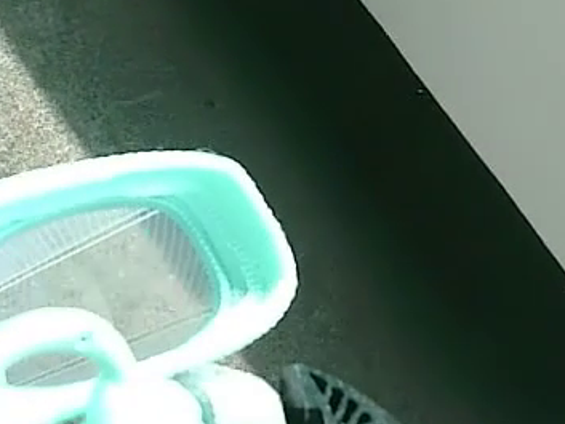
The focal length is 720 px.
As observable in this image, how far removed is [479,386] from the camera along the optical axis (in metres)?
0.314

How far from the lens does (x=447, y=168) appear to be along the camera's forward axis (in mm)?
341

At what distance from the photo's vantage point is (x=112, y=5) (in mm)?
303

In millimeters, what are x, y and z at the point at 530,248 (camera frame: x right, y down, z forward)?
(120, 18, 345)

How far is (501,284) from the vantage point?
1.094 feet

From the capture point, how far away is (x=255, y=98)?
0.315m

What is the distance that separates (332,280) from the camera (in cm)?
30.2

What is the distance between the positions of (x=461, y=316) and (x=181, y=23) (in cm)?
17.5

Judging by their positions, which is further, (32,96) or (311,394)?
(32,96)

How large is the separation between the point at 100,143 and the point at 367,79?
0.127 meters

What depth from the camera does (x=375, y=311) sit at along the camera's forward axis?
305mm

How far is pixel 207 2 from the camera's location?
12.59 inches

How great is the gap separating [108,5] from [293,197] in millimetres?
106

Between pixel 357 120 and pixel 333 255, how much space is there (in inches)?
2.57

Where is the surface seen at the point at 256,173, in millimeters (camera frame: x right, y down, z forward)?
(-11, -16, 304)

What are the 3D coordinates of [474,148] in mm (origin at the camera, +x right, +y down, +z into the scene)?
(93, -31, 349)

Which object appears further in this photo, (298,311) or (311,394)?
(298,311)

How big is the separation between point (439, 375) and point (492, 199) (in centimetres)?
9.1

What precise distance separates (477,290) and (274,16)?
0.153m

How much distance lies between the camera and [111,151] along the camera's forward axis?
0.934ft
